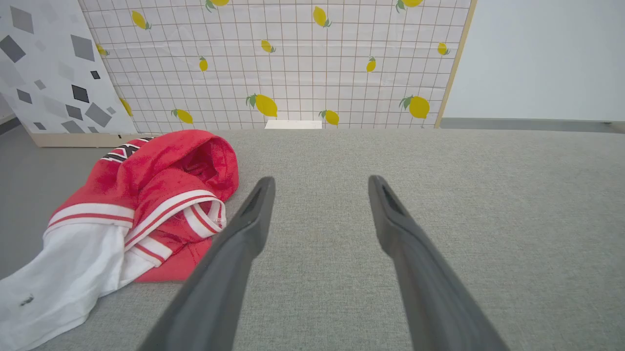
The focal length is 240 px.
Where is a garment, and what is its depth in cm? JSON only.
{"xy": [133, 227], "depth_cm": 21.5}
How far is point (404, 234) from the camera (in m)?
0.078
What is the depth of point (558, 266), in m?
0.204
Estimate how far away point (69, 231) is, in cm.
17.5
